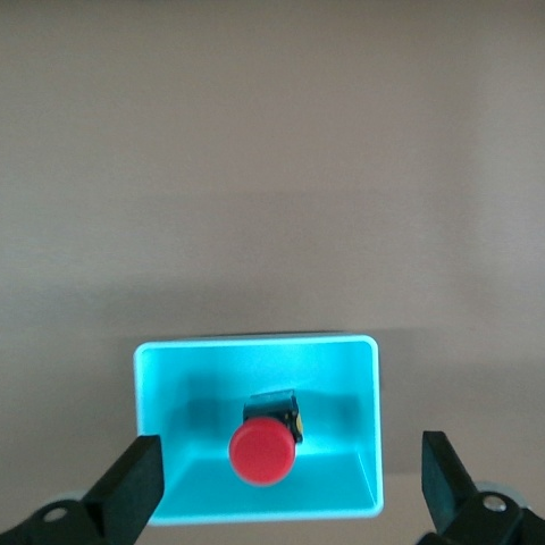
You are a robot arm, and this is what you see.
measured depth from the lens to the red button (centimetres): 25.1
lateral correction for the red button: left
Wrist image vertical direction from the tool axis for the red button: down
